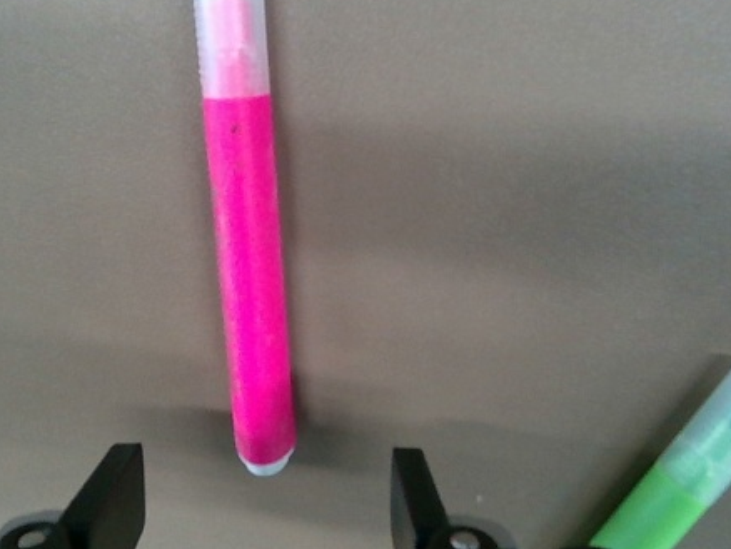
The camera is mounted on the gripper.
Camera distance of the surface at x=534, y=391? Roughly is fine. Don't use digits.

seventeen centimetres

Camera distance of the green pen at pixel x=701, y=493? Roughly is fine. Don't use digits.

seventeen centimetres

Camera distance of the surface at x=414, y=429? Roughly is fine. Don't use digits.

eighteen centimetres

Camera distance of the surface at x=279, y=67? Roughly is fine. Don't use digits.

fourteen centimetres

Camera distance of the surface at x=414, y=301? Roughly is fine. Don't use digits.

sixteen centimetres

Camera distance of the surface at x=264, y=259? Roughly is fine. Don't use digits.

fifteen centimetres

Please tell me the depth of the surface at x=604, y=37 as seen from the camera. Roughly is fine. Don't use digits.

fourteen centimetres

